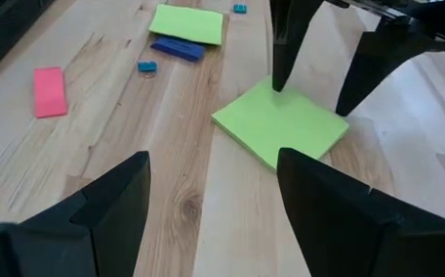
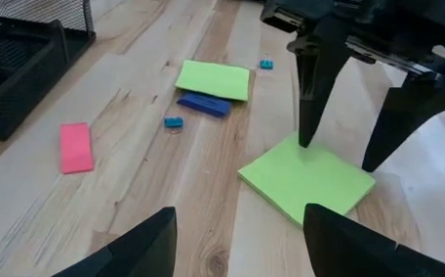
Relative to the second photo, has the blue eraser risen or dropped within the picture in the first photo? risen
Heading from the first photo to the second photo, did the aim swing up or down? up
